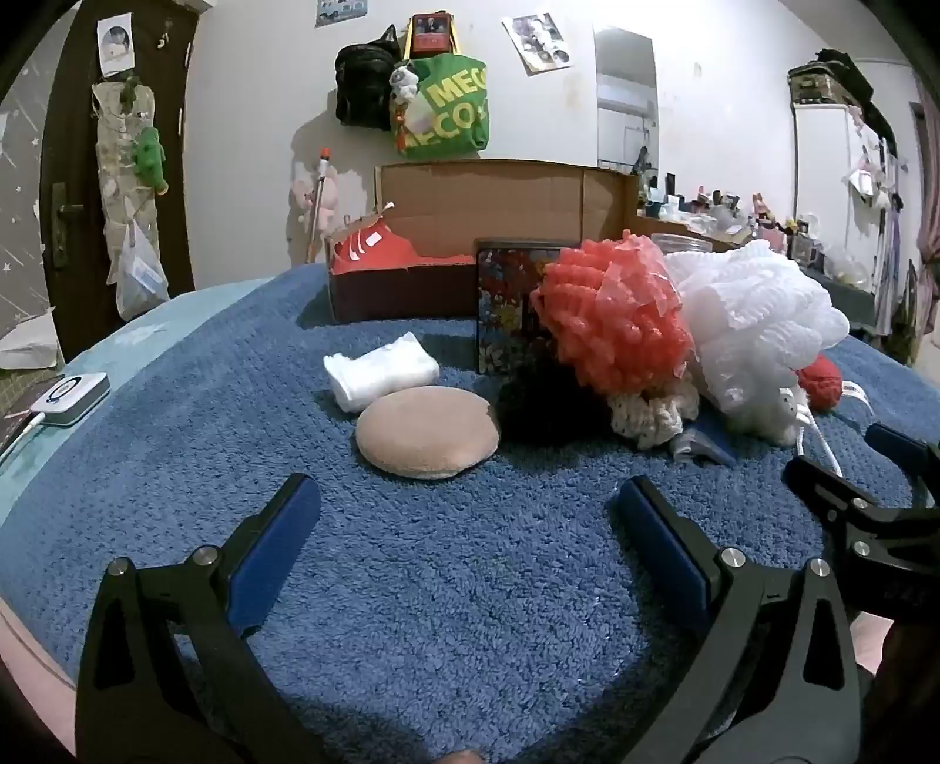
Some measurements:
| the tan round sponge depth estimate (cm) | 12.2 |
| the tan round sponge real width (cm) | 5.1 |
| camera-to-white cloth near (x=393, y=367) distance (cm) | 15.4 |
